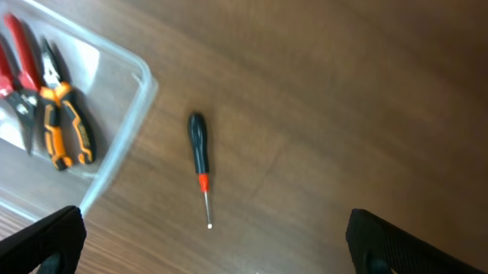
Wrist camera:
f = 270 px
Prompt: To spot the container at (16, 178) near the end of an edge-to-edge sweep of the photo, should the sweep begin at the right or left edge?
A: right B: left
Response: A

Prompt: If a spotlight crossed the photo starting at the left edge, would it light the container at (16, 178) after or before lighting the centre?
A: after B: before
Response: B

